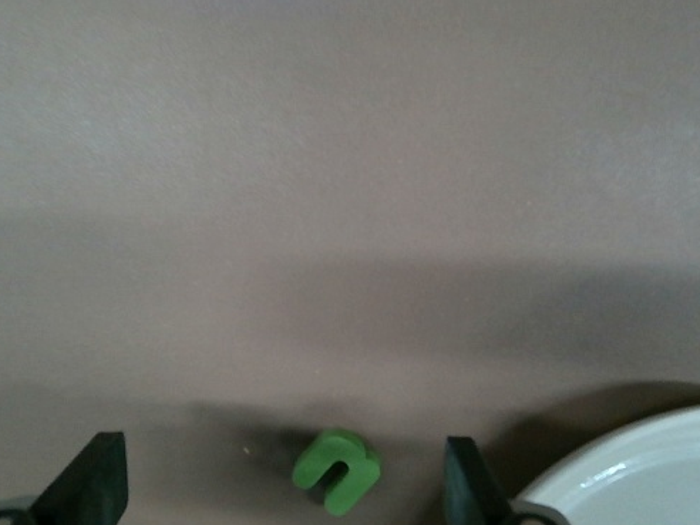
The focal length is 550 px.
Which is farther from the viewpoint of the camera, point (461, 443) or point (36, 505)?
point (461, 443)

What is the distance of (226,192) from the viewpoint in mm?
185

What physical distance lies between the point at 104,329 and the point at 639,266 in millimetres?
184

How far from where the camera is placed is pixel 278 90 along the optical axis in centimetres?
18.2

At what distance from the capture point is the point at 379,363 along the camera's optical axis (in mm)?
190

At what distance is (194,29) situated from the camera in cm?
18.0

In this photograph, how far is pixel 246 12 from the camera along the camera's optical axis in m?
0.179

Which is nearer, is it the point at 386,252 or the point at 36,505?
the point at 36,505

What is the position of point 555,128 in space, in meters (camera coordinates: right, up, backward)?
(0.068, 0.044, -0.183)

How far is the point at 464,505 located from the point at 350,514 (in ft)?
0.259

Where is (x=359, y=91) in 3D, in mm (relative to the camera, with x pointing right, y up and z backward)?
(3, 57, -182)

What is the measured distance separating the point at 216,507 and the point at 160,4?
0.574 ft

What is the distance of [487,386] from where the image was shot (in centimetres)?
19.1

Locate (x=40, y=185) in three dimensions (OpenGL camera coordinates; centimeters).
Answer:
(-10.7, 2.7, -18.5)

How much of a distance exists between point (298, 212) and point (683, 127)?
0.130 m

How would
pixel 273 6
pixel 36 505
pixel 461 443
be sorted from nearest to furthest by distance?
pixel 36 505 → pixel 461 443 → pixel 273 6

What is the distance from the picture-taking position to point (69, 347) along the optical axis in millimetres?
190

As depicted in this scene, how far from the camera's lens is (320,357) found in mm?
190

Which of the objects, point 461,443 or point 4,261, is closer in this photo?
point 461,443

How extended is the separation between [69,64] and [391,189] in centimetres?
11.8

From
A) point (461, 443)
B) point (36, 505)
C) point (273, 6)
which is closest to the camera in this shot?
point (36, 505)

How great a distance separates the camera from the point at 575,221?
186 millimetres

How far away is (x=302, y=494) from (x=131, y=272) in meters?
0.098
